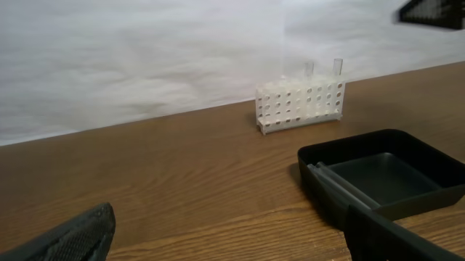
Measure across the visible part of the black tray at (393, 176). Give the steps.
Physical size ≈ 18.8 cm
Edge pixels: (310, 191), (456, 160)
Apparent size = √((456 − 310)² + (191 − 160)²) = 149 px
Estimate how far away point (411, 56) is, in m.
0.700
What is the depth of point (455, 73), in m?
0.668
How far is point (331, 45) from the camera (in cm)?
63.4
